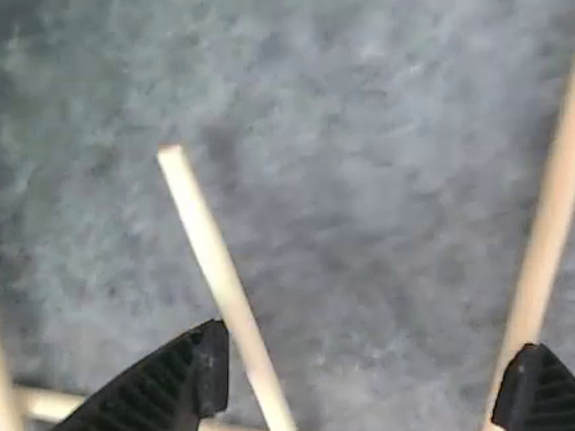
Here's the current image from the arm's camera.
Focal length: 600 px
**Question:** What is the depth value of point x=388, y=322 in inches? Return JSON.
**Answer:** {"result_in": 5.3}

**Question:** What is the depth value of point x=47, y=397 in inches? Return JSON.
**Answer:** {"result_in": 5.6}

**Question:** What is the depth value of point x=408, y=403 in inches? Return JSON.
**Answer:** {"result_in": 5.7}

